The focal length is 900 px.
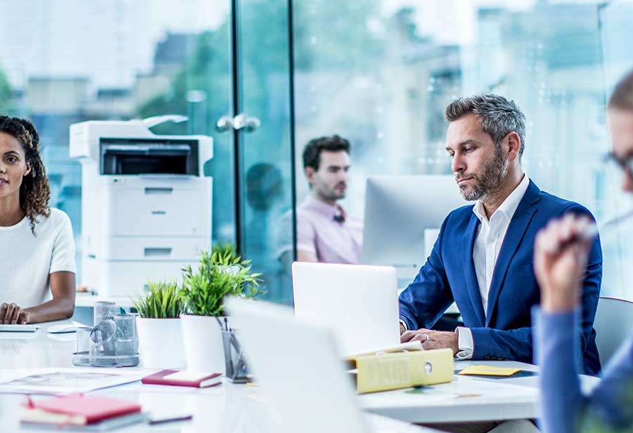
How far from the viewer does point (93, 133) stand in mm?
4537

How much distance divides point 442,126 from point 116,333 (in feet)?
12.5

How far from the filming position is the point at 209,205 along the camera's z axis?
15.2ft

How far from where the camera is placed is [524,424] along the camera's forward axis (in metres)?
2.10

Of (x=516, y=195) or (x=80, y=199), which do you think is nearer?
(x=516, y=195)

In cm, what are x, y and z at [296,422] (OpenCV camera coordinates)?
(-2, 25, 110)

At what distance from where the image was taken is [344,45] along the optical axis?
5954 millimetres

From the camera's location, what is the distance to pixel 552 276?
47.8 inches

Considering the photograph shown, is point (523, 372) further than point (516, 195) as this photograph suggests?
No

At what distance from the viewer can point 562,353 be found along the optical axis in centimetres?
124

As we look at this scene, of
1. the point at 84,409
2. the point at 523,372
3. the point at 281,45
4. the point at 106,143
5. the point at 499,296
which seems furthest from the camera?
the point at 281,45

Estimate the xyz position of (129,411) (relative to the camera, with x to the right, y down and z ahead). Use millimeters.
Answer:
(-337, 351, 1602)

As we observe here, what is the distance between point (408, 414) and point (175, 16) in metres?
4.91

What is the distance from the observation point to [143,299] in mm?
2212

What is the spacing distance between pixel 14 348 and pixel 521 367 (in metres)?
1.38

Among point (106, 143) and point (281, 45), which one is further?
point (281, 45)

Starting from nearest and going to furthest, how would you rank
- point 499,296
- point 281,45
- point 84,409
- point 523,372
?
point 84,409, point 523,372, point 499,296, point 281,45

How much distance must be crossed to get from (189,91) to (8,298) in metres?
3.05

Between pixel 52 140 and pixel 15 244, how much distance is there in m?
2.77

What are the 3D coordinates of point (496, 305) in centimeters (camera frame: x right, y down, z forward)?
(52, 26, 259)

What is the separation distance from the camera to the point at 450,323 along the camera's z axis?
338cm

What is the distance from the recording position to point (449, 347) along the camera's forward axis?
2353 mm

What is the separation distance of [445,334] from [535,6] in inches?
125
